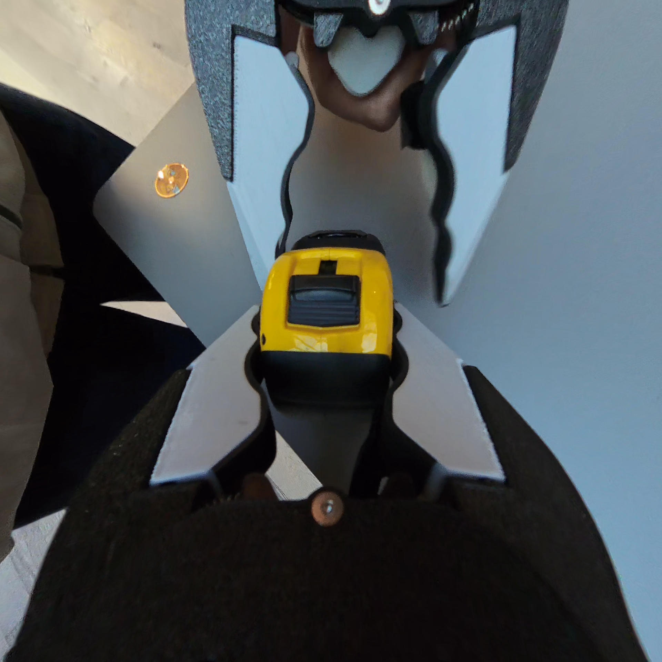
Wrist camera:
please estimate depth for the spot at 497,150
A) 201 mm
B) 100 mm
B

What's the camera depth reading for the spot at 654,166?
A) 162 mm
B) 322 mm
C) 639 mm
A

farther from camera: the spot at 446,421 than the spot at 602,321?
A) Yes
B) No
B

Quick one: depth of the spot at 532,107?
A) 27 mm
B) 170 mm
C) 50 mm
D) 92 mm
D

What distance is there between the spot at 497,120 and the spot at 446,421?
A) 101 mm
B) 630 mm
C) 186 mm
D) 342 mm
A

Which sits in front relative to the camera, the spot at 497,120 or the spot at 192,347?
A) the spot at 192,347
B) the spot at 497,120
B

